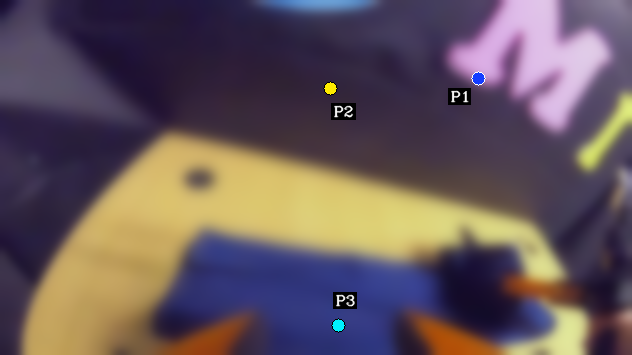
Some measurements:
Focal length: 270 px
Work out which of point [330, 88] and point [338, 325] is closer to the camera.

Point [338, 325]

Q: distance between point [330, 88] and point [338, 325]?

About 38 cm

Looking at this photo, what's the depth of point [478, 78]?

About 34 cm

